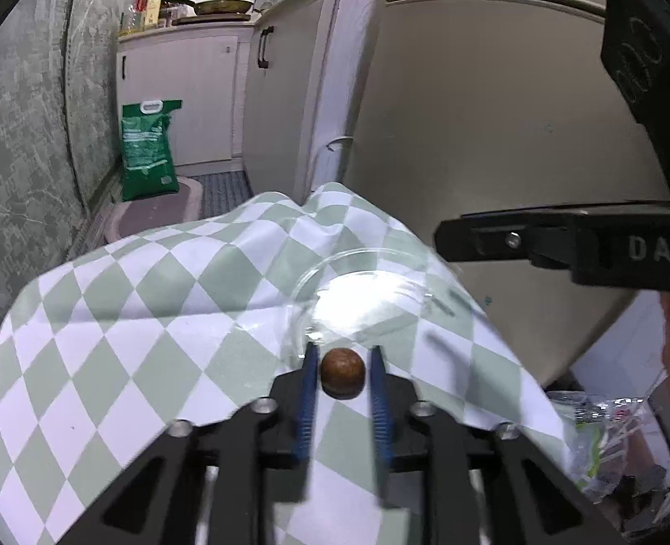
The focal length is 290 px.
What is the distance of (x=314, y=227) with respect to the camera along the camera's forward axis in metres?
0.17

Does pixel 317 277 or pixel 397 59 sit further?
pixel 397 59

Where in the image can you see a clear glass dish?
(367,294)

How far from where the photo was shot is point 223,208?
1.00m

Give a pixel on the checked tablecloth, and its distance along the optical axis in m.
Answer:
(126, 308), 0.117 m

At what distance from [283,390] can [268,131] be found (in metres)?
0.71

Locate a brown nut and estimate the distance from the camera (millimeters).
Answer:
[343, 372], 110 millimeters

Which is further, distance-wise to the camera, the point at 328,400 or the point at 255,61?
the point at 255,61

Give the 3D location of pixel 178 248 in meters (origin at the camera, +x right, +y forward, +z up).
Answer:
(-0.090, 0.147, 0.014)

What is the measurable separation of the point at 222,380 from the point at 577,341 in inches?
9.18

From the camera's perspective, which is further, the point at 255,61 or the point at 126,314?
the point at 255,61

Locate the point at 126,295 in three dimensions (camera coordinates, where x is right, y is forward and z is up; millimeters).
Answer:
(-109, 119, -11)

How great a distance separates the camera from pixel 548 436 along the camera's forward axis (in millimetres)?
88

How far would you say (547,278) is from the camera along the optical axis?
6.84 inches

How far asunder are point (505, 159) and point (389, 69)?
0.21m

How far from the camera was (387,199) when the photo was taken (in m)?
0.36

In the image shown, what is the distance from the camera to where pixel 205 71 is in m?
0.87

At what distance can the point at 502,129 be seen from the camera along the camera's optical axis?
18.4 centimetres

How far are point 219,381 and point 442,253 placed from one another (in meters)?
0.11

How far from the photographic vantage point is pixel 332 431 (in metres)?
0.10
